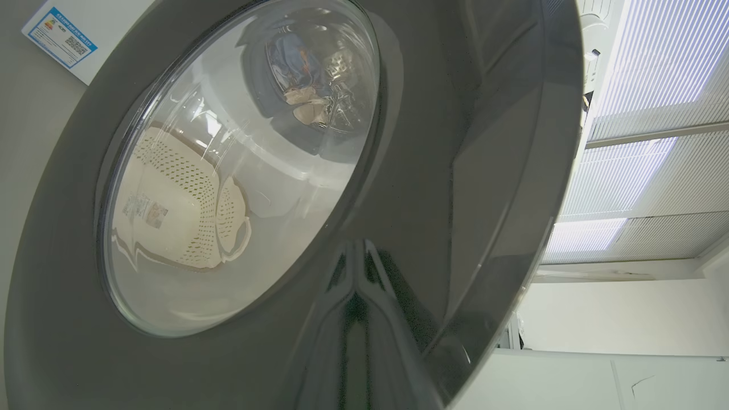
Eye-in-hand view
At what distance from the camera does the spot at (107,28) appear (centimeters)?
I'd say 37.7cm.
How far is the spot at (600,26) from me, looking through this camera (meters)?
Estimated at 0.290m.
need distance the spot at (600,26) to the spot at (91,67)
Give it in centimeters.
It's about 74.7cm.
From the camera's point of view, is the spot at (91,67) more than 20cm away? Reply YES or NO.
YES.
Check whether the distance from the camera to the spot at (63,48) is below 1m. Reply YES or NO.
YES.
